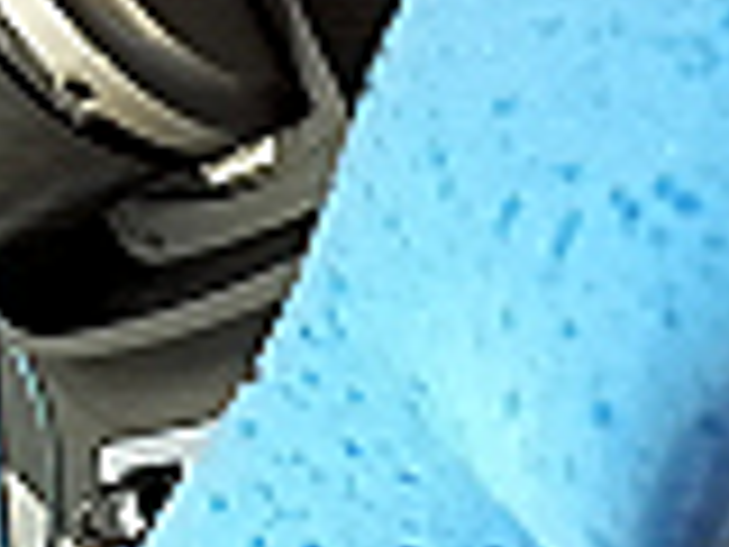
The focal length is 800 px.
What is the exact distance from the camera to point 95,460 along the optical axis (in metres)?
0.384

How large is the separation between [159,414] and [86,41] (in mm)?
194

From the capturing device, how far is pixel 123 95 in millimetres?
207

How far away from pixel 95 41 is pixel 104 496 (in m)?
0.235

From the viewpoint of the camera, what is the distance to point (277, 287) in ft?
0.901

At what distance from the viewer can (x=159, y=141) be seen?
0.727 feet

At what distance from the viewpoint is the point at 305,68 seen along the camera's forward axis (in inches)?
8.95

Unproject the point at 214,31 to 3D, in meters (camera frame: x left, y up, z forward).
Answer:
(0.040, 0.065, 0.216)

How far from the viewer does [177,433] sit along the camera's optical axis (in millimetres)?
348

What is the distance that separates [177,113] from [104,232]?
7.45 inches

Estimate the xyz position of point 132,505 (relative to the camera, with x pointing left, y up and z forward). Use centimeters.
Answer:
(10.0, -10.1, 36.8)

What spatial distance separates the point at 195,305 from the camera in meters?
0.287

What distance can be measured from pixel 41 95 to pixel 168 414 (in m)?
0.172

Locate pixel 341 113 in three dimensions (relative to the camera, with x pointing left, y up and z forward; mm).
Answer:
(6, 46, 231)

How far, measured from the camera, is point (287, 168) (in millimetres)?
334

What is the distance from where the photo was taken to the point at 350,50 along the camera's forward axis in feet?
0.761
